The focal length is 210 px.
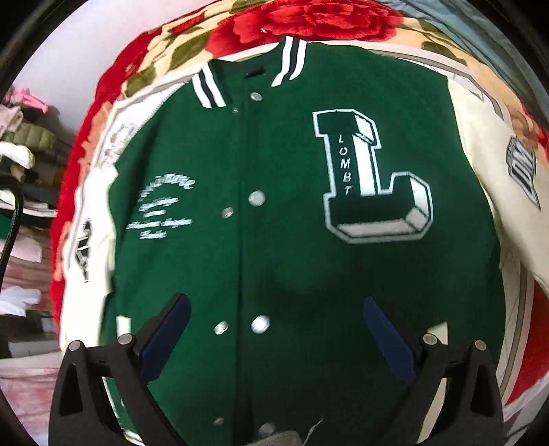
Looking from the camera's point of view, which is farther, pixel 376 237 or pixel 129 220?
pixel 129 220

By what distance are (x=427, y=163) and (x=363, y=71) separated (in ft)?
0.499

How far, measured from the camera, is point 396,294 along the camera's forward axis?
6.58 inches

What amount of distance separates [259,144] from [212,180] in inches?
2.70

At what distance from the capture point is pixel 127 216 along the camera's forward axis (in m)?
0.261

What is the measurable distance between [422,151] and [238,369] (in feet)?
1.025

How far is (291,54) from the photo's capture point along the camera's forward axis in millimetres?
236

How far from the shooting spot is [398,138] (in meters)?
0.185

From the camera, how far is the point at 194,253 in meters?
0.223

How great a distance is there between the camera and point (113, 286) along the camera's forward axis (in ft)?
0.835

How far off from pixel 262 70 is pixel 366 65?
0.512ft

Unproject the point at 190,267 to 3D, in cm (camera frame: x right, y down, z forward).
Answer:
(-9.8, 3.9, 22.2)

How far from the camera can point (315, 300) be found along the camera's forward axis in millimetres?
185

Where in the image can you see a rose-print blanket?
(309,17)

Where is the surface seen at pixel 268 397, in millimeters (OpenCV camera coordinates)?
(-8, 176, 173)

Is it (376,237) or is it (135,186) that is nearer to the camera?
(376,237)

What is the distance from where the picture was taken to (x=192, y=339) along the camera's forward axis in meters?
0.207

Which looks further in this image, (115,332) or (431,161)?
(115,332)
